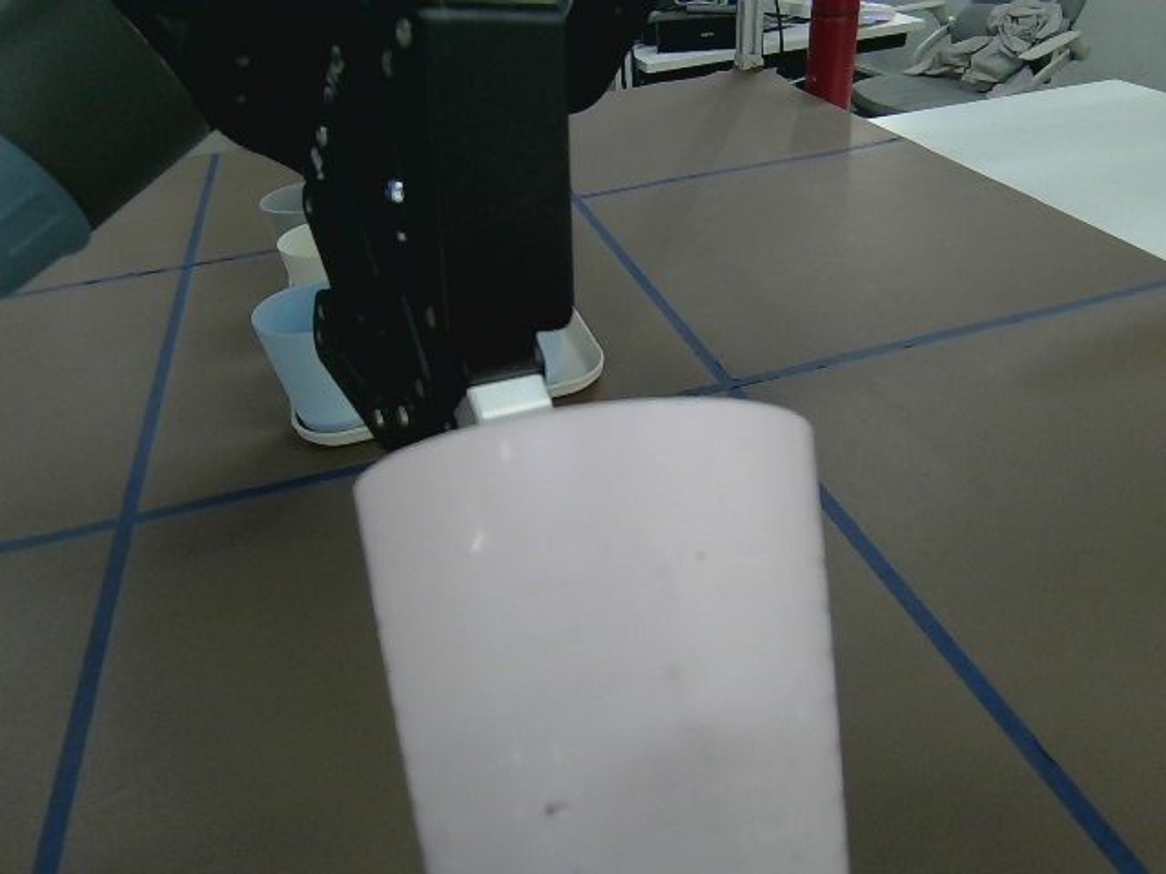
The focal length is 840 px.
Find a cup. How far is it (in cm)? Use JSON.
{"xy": [281, 319], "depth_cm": 55.5}
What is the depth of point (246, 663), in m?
0.415
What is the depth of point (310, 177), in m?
0.222
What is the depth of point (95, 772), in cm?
37.1
